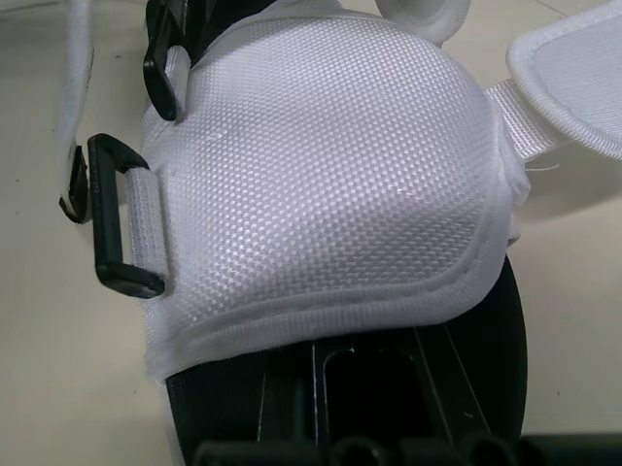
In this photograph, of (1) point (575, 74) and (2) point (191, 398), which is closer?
(2) point (191, 398)

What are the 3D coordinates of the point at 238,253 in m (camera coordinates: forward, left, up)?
(0.068, 0.013, -0.003)

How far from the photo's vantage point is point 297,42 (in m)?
0.091

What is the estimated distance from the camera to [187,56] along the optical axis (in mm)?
92

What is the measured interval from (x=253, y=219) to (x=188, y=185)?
2.2 centimetres

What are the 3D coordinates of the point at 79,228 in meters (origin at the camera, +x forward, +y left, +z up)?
(0.113, 0.070, 0.002)

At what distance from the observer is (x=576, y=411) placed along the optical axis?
0.093m

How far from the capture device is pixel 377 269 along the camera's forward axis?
6.4 cm

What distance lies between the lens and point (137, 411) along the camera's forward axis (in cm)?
8.5

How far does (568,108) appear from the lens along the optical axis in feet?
0.331

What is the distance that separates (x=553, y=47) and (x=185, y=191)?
11.0 cm

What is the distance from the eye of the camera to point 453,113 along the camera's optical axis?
0.081 meters

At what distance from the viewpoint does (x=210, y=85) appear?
9.1cm

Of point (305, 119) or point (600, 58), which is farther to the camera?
point (600, 58)

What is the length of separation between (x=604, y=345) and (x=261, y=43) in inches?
4.75

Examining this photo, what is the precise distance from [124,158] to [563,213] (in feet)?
0.436

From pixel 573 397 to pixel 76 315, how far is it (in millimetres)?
128

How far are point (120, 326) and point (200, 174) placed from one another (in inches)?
1.82

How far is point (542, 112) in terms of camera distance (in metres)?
0.100

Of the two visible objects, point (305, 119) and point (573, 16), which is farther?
point (573, 16)

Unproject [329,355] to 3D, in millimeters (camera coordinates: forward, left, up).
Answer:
(62, -3, -20)
